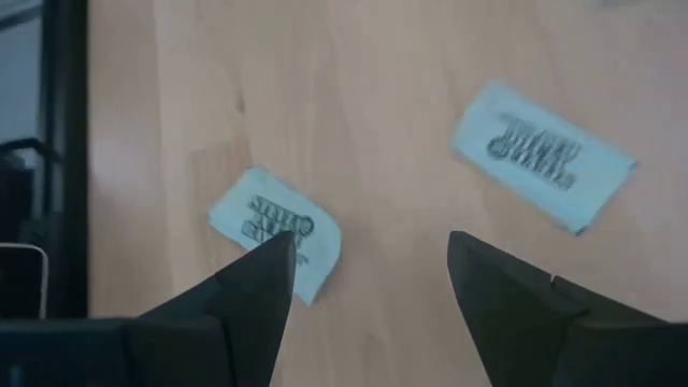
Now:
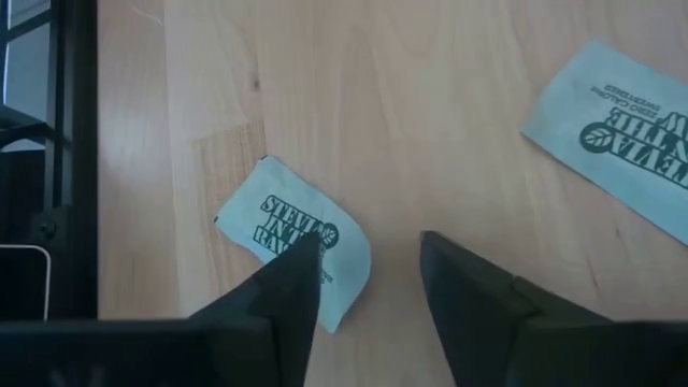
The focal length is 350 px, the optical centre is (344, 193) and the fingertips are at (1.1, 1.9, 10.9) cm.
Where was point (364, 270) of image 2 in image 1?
[335, 252]
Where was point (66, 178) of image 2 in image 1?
[56, 188]
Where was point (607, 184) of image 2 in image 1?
[507, 181]
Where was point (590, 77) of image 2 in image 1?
[492, 106]
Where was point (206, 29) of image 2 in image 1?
[196, 61]
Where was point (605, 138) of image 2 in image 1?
[503, 148]
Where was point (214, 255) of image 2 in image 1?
[205, 248]
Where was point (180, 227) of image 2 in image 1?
[172, 226]
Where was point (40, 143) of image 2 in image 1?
[30, 158]
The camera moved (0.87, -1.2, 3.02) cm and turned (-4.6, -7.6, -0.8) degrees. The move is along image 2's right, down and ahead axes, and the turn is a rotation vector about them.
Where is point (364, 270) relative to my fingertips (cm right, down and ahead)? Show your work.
Same point in image 1: (335, 252)
Lens distortion: small
Corrected for the turn = (335, 252) rotated by (4.6, 7.6, 0.8) degrees = (381, 224)
Disparity in y = 224 − 270 = -46 px
Pixels from centre = 224 − 193 = 31 px
Depth = (focal length × move down − pixels from centre × move ahead) / disparity = (350 × (-1.2) − 31 × 3.02) / (-46) = (-420 − 93.62) / (-46) = -513.62 / (-46) = 11.2 cm
Right of the camera = (x − centre x) × depth / focal length = (364 − 344) × 11.2 / 350 = 0.6 cm
Down from the camera = (y − centre y) × depth / focal length = (270 − 193) × 11.2 / 350 = 2.5 cm
From the fingertips = (right, down, depth) − fingertips = (0.6, 2.5, 11.2) − (1.1, 1.9, 10.9) = (-0.5, 0.6, 0.3) cm
Between the fingers? yes
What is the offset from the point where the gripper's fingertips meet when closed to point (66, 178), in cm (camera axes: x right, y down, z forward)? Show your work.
Same point in image 1: (56, 188)
Lens distortion: small
Corrected for the turn = (56, 188) rotated by (4.6, 7.6, 0.8) degrees = (126, 158)
Disparity in x = 126 − 66 = 60 px
Pixels from centre = 126 − 344 = -218 px
Depth = (focal length × move right − pixels from centre × move ahead) / disparity = (350 × 0.87 − (-218) × 3.02) / 60 = (304.5 − (-658.36)) / 60 = 962.86 / 60 = 16.0 cm
Right of the camera ≈ -12.9 cm
Down from the camera ≈ -0.7 cm
From the fingertips = (right, down, depth) − fingertips = (-12.9, -0.7, 16.0) − (1.1, 1.9, 10.9) = (-14.0, -2.6, 5.1) cm
Between the fingers? no
